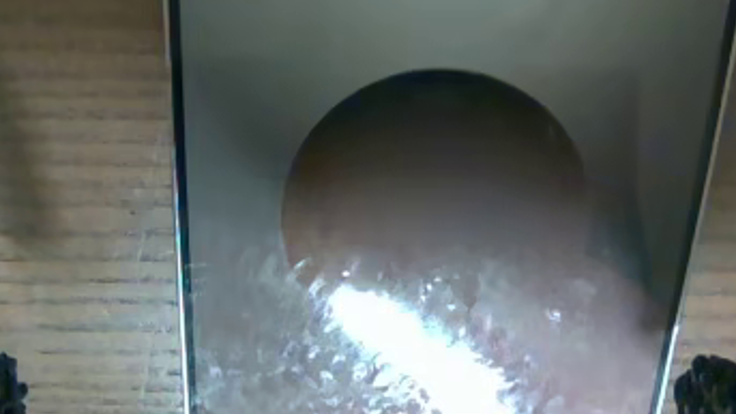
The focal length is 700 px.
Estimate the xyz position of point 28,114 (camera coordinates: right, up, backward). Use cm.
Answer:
(-5.2, 1.4, -10.4)

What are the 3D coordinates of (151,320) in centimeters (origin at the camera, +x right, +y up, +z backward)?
(-3.7, -1.9, -11.8)

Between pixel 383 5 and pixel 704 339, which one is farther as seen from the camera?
pixel 704 339

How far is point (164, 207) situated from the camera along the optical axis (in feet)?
0.361

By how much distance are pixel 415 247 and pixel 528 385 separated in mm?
32

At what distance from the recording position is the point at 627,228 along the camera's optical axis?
4.43 inches

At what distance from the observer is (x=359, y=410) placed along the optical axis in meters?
0.122

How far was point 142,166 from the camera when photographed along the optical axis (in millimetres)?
107

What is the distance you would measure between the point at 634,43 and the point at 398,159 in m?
0.039

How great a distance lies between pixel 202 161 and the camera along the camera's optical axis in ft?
0.350

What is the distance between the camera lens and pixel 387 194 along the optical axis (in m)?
0.108

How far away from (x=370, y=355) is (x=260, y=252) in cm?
2.5

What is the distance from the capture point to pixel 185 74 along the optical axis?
10.2 cm

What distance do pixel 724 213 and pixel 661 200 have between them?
11 millimetres

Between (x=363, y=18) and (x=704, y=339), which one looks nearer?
(x=363, y=18)

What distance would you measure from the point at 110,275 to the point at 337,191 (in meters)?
0.041

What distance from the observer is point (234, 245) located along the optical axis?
11.2cm

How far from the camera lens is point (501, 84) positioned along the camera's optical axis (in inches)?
4.05

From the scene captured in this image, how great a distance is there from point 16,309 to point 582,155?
96 mm

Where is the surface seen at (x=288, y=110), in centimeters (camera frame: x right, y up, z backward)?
(-1.2, 1.5, -10.4)

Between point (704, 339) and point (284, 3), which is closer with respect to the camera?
point (284, 3)
